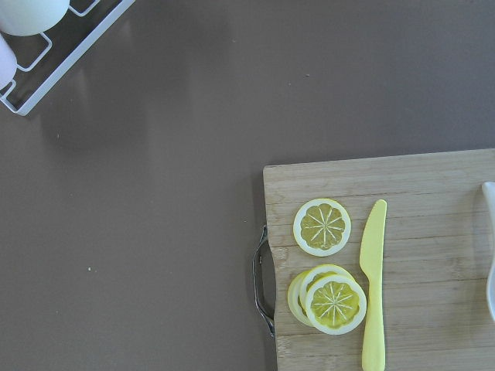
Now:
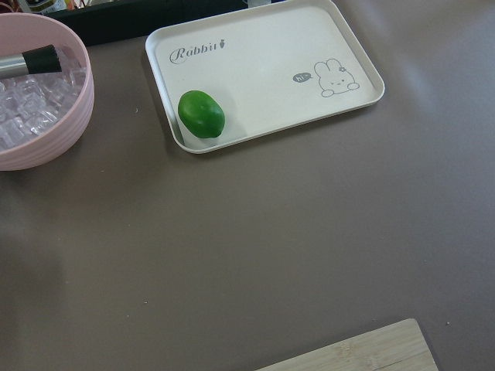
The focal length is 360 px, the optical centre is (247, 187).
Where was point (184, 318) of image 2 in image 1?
[343, 97]
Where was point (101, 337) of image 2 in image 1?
[264, 98]
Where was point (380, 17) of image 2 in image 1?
out of view
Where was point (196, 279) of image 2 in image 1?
[360, 62]
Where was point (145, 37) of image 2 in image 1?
out of view
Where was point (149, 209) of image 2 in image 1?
out of view
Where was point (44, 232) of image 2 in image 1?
out of view
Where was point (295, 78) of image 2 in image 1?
out of view
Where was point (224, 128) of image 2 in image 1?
out of view
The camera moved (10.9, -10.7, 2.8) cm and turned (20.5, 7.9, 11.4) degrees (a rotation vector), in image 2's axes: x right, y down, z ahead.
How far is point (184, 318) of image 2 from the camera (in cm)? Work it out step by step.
In image 1: (343, 97)
Lens distortion: small
Without the rotation = (343, 97) rotated by (-20.5, -7.9, -11.4) degrees = (283, 216)
Parallax in y = 216 - 318 = -102 px
Pixels from centre = 216 - 187 = 29 px
Depth = (focal length * move down - pixels from centre * move ahead) / parallax = (360 * (-10.7) - 29 * 2.8) / (-102) = (-3852 - 81.2) / (-102) = -3933.2 / (-102) = 38.6 cm
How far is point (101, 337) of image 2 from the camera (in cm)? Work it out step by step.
In image 1: (264, 98)
Lens distortion: small
Without the rotation = (264, 98) rotated by (-20.5, -7.9, -11.4) degrees = (209, 231)
Parallax in x = 209 - 101 = 108 px
Pixels from centre = 209 - 247 = -38 px
Depth = (focal length * move right - pixels from centre * move ahead) / parallax = (360 * 10.9 - (-38) * 2.8) / 108 = (3924 - (-106.4)) / 108 = 4030.4 / 108 = 37.3 cm
